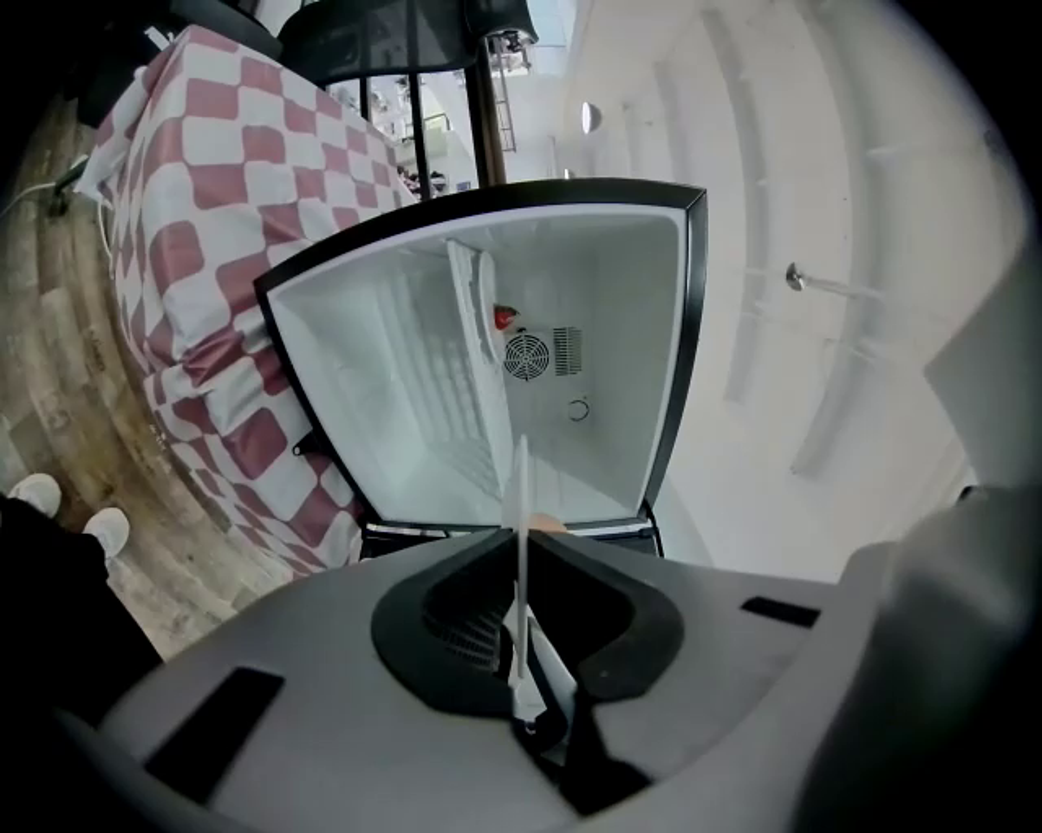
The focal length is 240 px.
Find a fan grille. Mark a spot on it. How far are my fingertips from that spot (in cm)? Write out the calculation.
Where the fingertips would meet: pixel (537, 526), depth ≈ 11.0 cm
Fan grille: pixel (526, 360), depth ≈ 41.8 cm
Forward = object depth - fingertip depth = 41.8 - 11.0 = 30.8 cm
Right of the fingertips ≈ 0.3 cm
Down from the fingertips ≈ -14.6 cm
Total distance = √(forward² + right² + down²) = √(30.8² + 0.3² + (-14.6)²) = 34.1 cm
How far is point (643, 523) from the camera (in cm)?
31.4
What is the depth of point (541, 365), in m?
0.423
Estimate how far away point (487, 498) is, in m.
0.387
